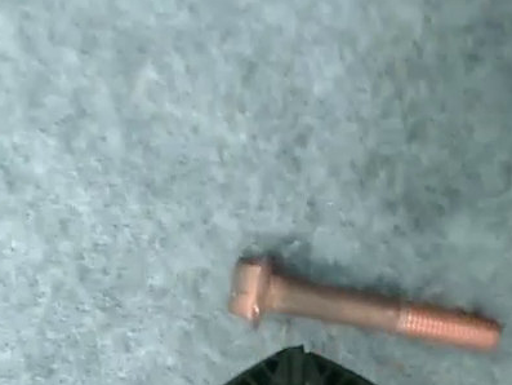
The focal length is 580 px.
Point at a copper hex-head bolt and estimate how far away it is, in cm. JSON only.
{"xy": [262, 291], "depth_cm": 14.8}
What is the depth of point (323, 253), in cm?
15.8
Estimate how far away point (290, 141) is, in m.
0.143
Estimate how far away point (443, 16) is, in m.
0.128
